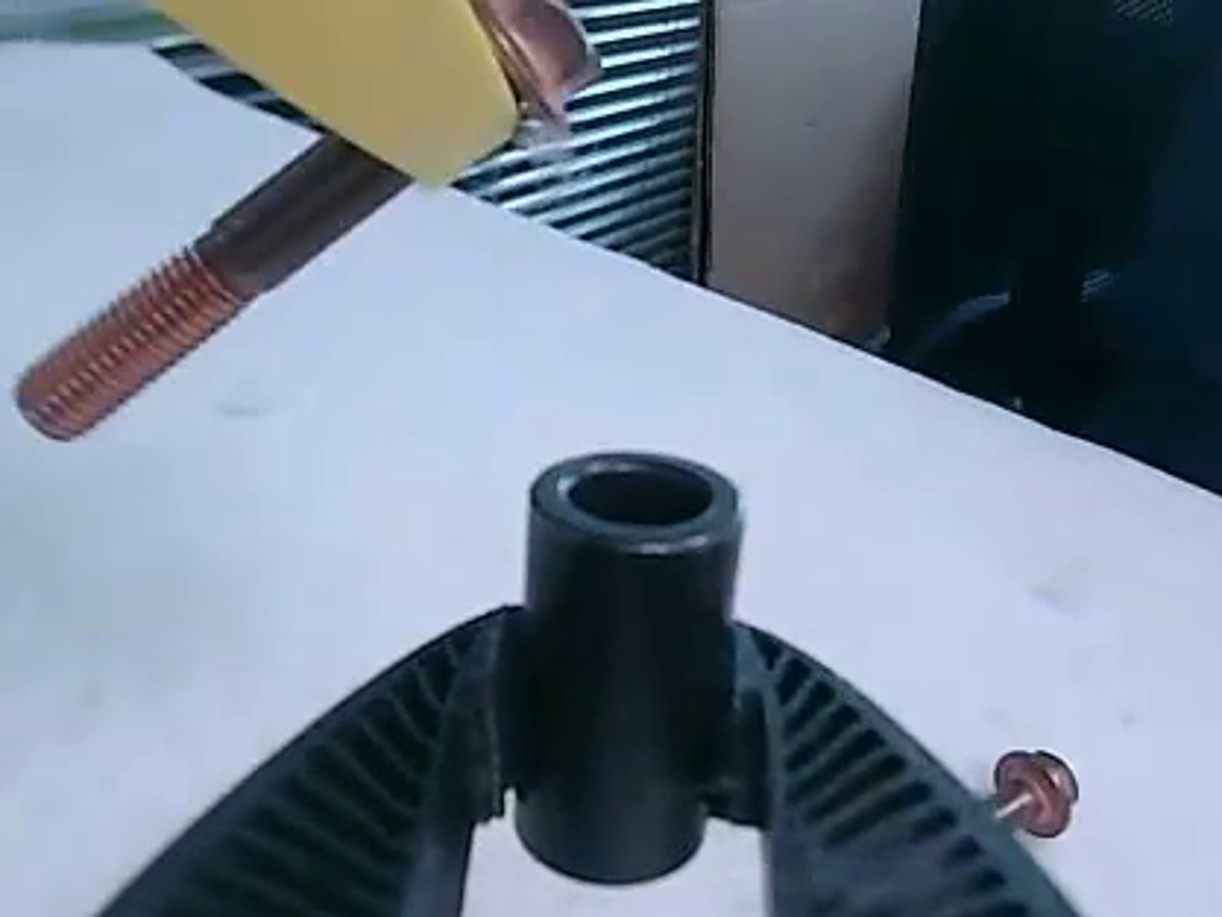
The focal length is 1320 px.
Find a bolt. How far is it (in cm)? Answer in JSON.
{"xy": [1032, 780], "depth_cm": 31.2}
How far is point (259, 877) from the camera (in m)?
0.094
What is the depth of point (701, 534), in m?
0.119
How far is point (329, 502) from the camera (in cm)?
37.8
